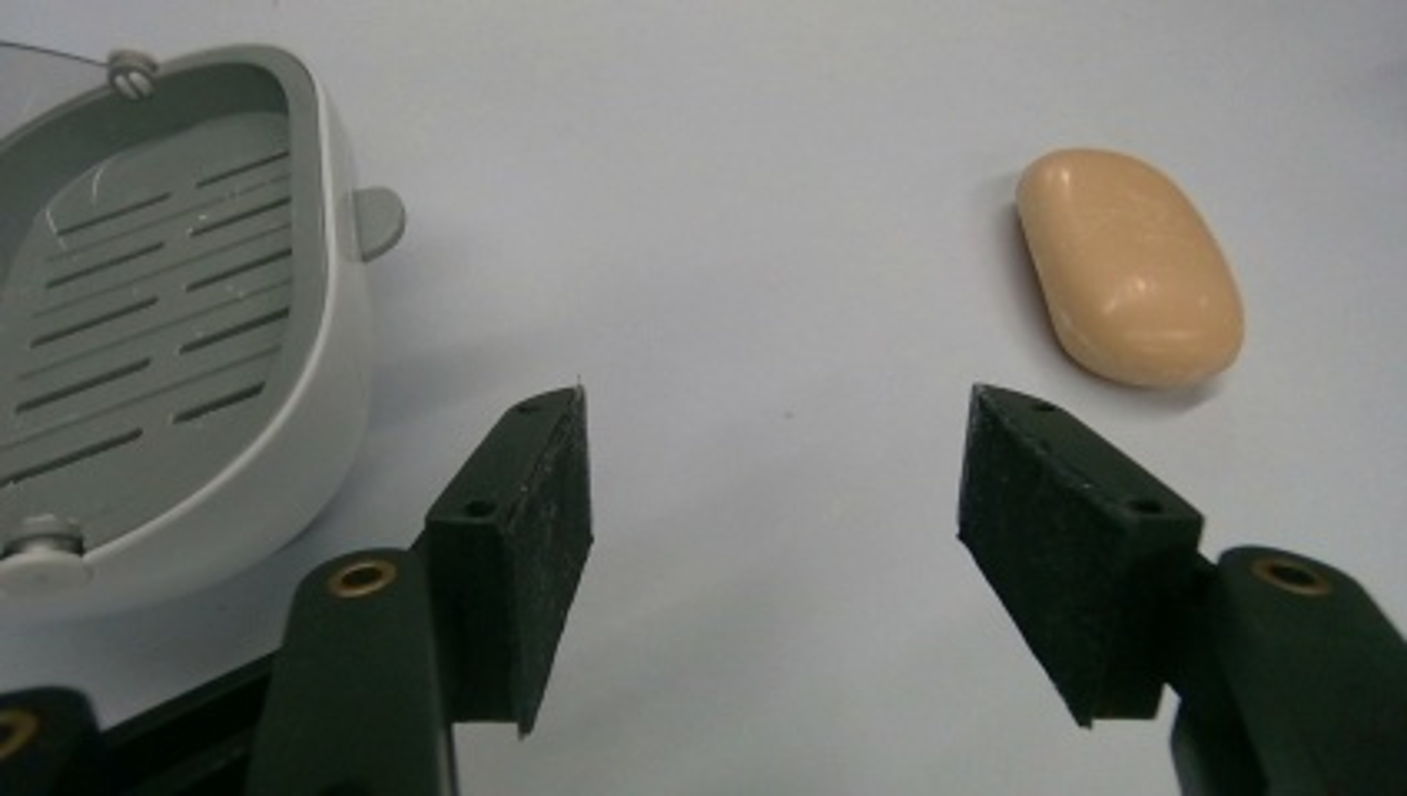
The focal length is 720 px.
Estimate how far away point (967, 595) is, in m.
0.17
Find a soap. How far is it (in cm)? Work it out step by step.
Location: (1129, 263)
Edges: (1044, 295), (1214, 239)
Span in the image = sqrt((1214 - 1044)^2 + (295 - 239)^2) = 179 px
Physical span ≈ 5.4 cm
Depth = focal length * physical span / span in the image = 720 * 5.4 / 179 = 21.7 cm
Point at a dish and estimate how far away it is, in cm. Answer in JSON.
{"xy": [157, 300], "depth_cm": 14.5}
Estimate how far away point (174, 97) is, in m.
0.17
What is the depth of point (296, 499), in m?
0.12
